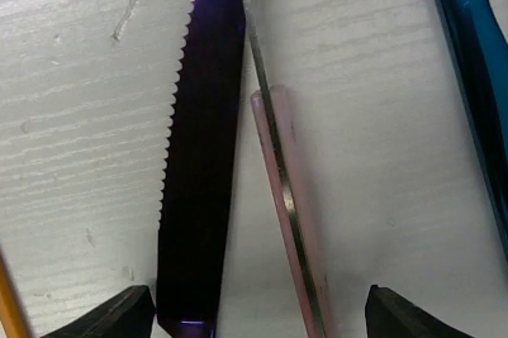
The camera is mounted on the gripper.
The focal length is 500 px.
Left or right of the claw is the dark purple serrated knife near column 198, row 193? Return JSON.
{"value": "left"}
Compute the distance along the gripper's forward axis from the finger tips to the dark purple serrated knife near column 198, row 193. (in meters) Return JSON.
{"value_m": 0.019}
